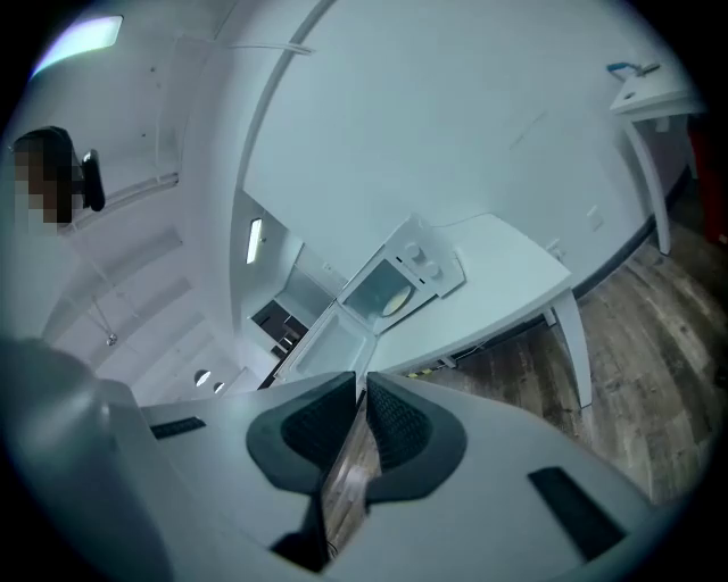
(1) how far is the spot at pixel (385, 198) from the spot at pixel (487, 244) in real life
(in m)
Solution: My estimate is 0.538 m.
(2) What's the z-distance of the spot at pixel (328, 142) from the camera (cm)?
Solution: Looks like 72.8 cm.
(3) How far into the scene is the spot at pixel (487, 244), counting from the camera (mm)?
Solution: About 507 mm from the camera.
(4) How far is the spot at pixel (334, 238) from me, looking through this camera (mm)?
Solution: 1050 mm from the camera.
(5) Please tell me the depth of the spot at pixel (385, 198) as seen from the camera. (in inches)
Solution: 31.9 in or so.
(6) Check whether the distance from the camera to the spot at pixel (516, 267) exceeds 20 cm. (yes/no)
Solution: yes
